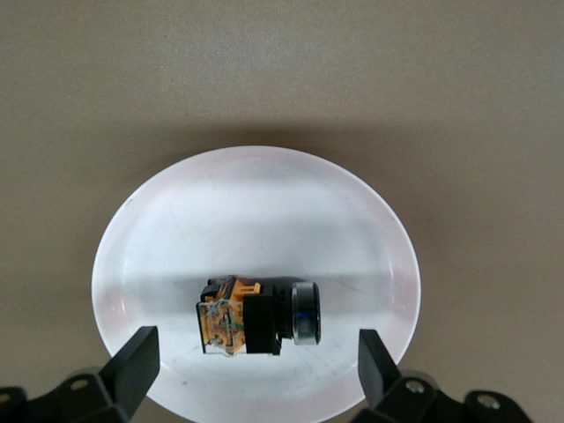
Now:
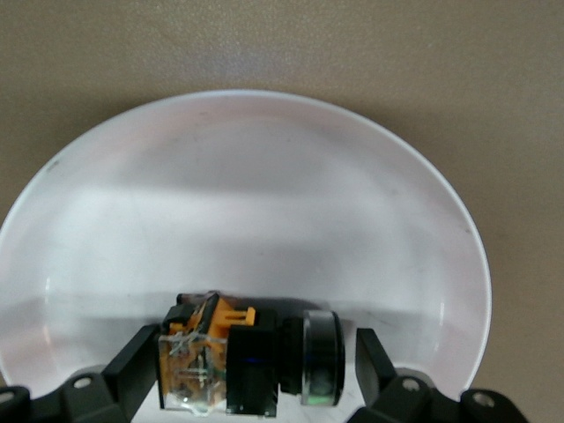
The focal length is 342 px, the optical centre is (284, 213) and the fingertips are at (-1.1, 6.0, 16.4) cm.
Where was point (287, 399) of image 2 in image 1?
[286, 342]
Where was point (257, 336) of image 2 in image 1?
[262, 299]
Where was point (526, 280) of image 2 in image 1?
[452, 250]
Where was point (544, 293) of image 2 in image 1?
[467, 258]
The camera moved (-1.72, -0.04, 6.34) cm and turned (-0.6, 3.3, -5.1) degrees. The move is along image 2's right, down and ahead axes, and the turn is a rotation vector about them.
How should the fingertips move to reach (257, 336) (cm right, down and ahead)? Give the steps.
Match in image 1: (262, 299)
Lens distortion: small
Without the rotation = (262, 299) rotated by (0.6, -3.3, 5.1) degrees = (235, 293)
Shift in y = 293 - 336 = -43 px
Pixels from centre = 293 - 213 = 80 px
Depth = (focal length * move down - pixels from centre * move ahead) / shift = (342 * (-0.04) - 80 * 6.34) / (-43) = (-13.68 - 507.2) / (-43) = -520.88 / (-43) = 12.1 cm
Right of the camera = (x - centre x) * depth / focal length = (257 - 284) * 12.1 / 342 = -1.0 cm
Down from the camera = (y - centre y) * depth / focal length = (336 - 213) * 12.1 / 342 = 4.4 cm
Offset = (right, down, depth) - fingertips = (-1.0, 4.4, 12.1) - (-1.1, 6.0, 16.4) = (0.1, -1.6, -4.3) cm
Between the fingers? no
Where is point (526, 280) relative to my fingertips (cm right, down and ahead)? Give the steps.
Match in image 1: (452, 250)
Lens distortion: small
Without the rotation = (452, 250) rotated by (0.6, -3.3, 5.1) degrees = (424, 259)
Shift in x = 424 - 526 = -102 px
Pixels from centre = 424 - 284 = 140 px
Depth = (focal length * move right - pixels from centre * move ahead) / shift = (342 * (-1.72) - 140 * 6.34) / (-102) = (-588.24 - 887.6) / (-102) = -1475.84 / (-102) = 14.5 cm
Right of the camera ~ 10.4 cm
Down from the camera ~ 2.9 cm
Offset = (right, down, depth) - fingertips = (10.4, 2.9, 14.5) - (-1.1, 6.0, 16.4) = (11.5, -3.1, -1.9) cm
Between the fingers? no
